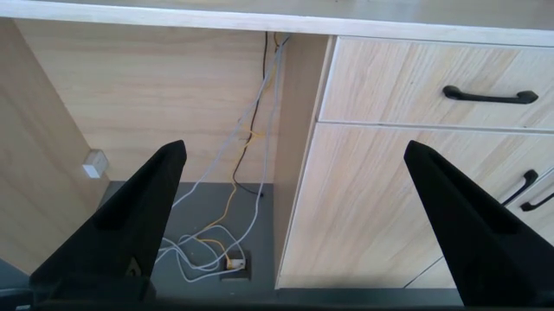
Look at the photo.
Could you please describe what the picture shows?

Two black gripper fingers are in front of a light wood-grain desk with black-handled cabinets on the right and loose white, yellow and black cables in the open space on the left.

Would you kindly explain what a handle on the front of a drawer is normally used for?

It is gripped to pull the drawer open or push it closed.

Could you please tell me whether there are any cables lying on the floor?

Yes, there are.

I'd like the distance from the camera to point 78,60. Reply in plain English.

In this image, the depth of point 78,60 is roughly 0.893 m.

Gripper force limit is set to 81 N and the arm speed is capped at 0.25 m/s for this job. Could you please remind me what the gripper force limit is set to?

81 N

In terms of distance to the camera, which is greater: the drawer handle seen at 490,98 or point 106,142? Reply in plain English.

Depth comparison of the drawer handle seen at 490,98 and point 106,142: the farther is point 106,142.

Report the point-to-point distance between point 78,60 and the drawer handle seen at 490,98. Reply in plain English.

Straight-line distance, point 78,60 to the drawer handle seen at 490,98: 1.043 m.

